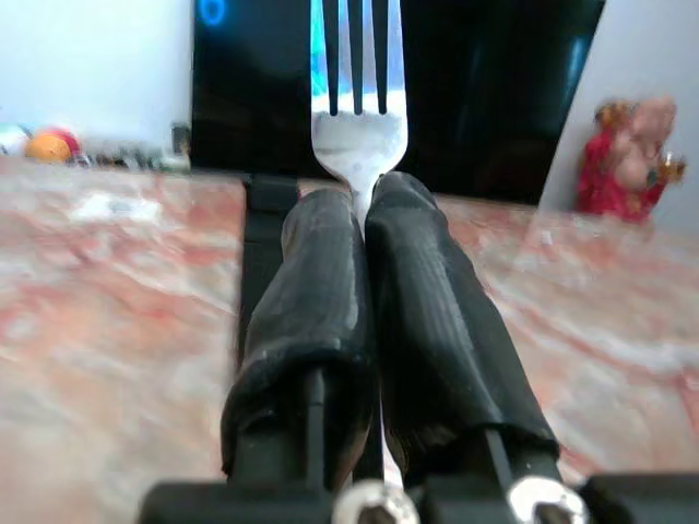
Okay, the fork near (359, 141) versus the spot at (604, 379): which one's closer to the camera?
fork near (359, 141)

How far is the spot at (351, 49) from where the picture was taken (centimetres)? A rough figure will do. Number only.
11

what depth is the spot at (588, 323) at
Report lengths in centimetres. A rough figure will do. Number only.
48

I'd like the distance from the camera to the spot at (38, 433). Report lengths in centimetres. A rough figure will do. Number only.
25

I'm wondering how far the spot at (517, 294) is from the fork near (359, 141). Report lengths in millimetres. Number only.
463

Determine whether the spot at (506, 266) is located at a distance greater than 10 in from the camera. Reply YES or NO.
YES

